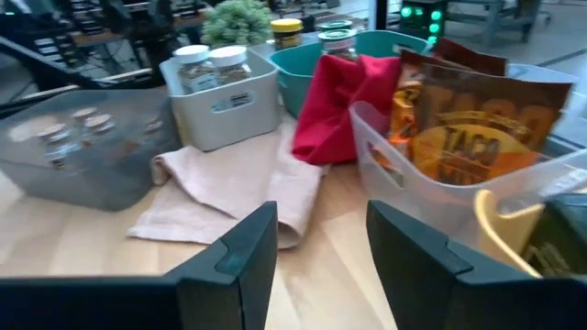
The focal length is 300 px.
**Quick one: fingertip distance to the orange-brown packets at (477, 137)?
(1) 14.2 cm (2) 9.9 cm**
1

